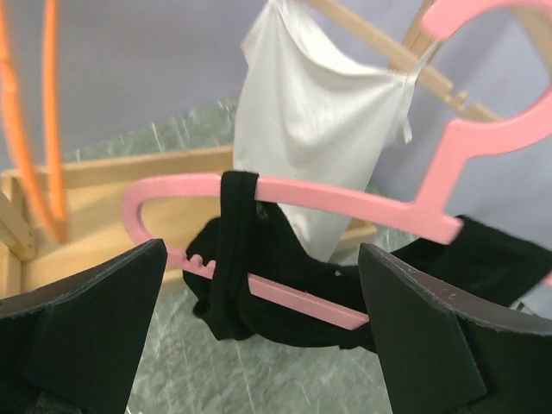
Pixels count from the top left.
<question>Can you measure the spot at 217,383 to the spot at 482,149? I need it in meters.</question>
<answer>Close to 0.441 meters.</answer>
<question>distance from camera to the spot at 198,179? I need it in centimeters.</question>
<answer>Somewhere near 22.3 centimeters.</answer>
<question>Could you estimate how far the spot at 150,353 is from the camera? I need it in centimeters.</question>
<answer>That's 46.4 centimeters.</answer>
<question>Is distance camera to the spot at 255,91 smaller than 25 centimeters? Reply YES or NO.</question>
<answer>NO.</answer>
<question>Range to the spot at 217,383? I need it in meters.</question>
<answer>Maybe 0.462 meters.</answer>
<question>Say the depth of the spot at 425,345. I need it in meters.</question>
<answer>I'd say 0.083 meters.</answer>
